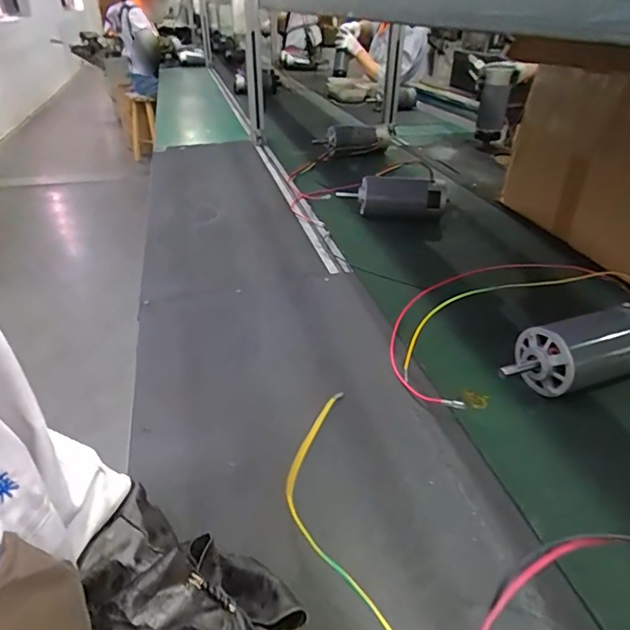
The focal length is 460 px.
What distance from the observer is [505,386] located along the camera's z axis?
22.01 inches

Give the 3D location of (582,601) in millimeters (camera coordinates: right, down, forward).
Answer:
(203, 218, 351)

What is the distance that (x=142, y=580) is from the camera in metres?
0.288

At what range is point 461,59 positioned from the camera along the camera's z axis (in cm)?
177.3

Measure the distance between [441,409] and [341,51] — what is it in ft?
8.419

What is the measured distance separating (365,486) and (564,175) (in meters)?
0.811

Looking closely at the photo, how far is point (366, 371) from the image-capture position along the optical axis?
1.840ft

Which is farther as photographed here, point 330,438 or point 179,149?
point 179,149

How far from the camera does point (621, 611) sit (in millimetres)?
342

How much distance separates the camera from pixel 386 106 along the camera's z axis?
5.241 feet

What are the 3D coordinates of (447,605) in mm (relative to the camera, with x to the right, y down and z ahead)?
(100, 219, 348)

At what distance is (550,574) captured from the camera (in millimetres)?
361

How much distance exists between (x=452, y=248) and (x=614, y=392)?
0.436m

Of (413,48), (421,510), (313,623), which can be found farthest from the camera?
(413,48)

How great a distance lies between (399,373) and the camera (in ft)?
1.813

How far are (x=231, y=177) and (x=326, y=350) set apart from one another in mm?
790

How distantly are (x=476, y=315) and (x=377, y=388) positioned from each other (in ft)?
0.891

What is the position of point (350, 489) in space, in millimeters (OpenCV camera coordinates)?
(33, 162, 429)

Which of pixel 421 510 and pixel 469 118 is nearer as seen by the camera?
pixel 421 510

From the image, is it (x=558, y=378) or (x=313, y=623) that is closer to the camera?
(x=313, y=623)

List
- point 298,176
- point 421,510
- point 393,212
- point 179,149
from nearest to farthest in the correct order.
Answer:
1. point 421,510
2. point 393,212
3. point 298,176
4. point 179,149

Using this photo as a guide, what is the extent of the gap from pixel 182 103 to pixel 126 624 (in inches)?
108.26

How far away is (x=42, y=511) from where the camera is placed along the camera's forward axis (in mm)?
234
